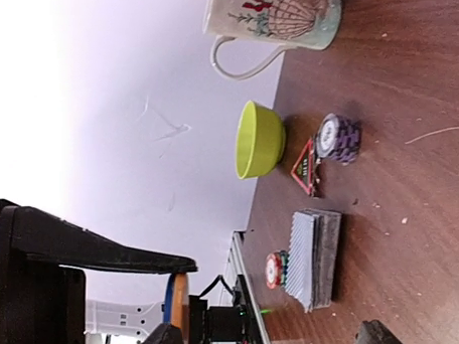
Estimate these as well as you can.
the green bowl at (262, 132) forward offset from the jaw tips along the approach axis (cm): 35
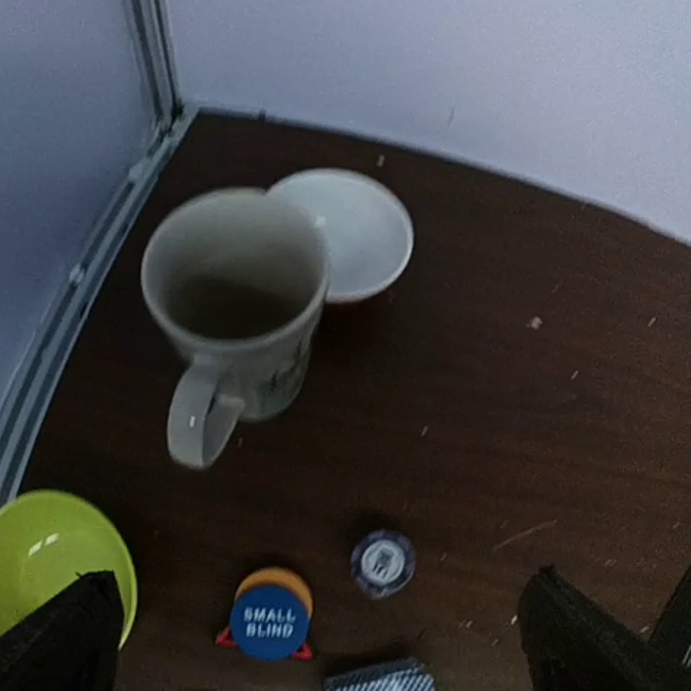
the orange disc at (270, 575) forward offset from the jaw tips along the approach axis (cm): 14
